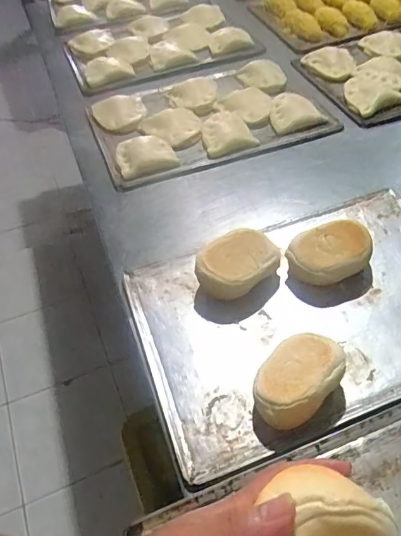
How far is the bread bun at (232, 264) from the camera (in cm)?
63.3
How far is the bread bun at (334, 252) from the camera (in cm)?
64.4
